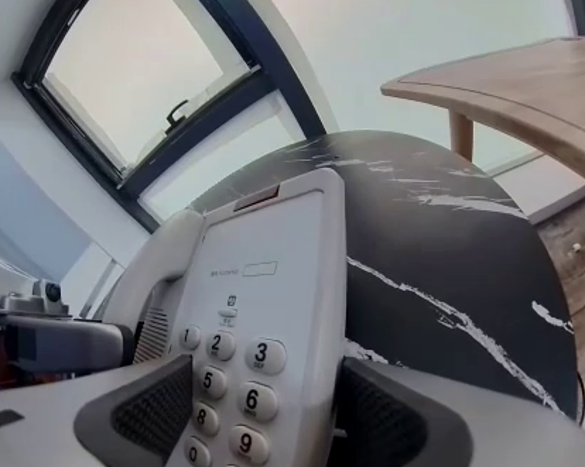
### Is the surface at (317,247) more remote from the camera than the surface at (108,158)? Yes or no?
no

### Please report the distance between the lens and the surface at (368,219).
approximately 7.1 in

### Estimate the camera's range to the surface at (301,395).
approximately 2.5 in

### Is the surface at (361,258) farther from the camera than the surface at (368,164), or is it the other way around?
the surface at (368,164)

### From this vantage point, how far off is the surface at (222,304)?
approximately 4.1 in

